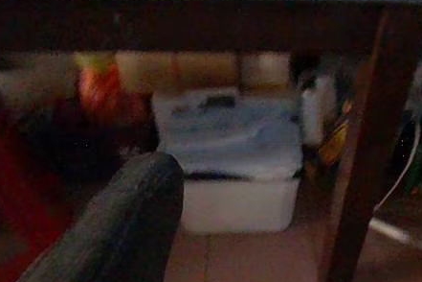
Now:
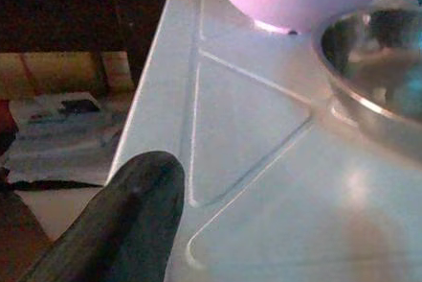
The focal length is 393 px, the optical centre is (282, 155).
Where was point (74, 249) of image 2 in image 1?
on the gripper
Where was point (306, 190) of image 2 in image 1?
out of view
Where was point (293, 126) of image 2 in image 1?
out of view
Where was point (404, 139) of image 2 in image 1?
out of view
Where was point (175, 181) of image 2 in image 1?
on the gripper
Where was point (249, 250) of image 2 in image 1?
out of view
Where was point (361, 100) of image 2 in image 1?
out of view
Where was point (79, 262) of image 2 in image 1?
on the gripper
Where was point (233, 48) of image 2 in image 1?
out of view
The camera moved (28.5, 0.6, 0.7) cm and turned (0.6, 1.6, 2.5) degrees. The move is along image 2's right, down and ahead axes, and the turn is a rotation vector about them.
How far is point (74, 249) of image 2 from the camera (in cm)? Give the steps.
Same point in image 1: it moves with the camera, so can't triangulate
Depth by eye ~ 6.2 cm
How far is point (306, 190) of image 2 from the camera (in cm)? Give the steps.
Same point in image 1: out of view, so can't triangulate
Depth by eye ~ 15.1 cm
